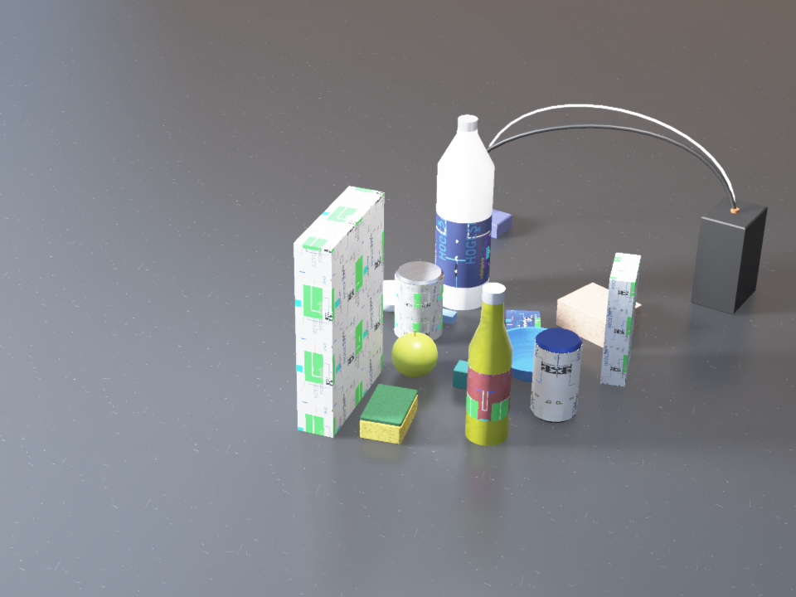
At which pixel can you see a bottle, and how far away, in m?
(464, 217), 2.326 m

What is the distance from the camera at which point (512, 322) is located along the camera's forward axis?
237.2 cm

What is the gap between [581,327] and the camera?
2.326m

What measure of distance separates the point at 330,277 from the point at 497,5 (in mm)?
1987

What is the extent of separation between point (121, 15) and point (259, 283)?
144.6 centimetres

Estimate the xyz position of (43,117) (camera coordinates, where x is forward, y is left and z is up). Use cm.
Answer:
(309.2, 73.0, 37.3)

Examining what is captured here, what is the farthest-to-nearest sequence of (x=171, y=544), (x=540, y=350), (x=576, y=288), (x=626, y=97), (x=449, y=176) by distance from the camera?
(x=626, y=97) > (x=576, y=288) > (x=449, y=176) > (x=540, y=350) > (x=171, y=544)

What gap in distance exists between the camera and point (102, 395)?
85.44 inches

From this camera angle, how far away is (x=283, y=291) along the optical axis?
245.2 centimetres

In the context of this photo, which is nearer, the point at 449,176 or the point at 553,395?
the point at 553,395

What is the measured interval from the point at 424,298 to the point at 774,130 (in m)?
1.152

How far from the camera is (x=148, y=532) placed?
1891 millimetres

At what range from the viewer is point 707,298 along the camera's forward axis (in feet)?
7.924

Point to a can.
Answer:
(555, 375)

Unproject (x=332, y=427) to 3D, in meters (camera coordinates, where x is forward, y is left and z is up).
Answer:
(2.073, 0.090, -0.178)

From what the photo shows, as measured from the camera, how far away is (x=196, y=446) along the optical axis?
205.9cm

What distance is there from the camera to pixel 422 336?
7.245 feet

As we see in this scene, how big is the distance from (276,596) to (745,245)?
3.253 feet
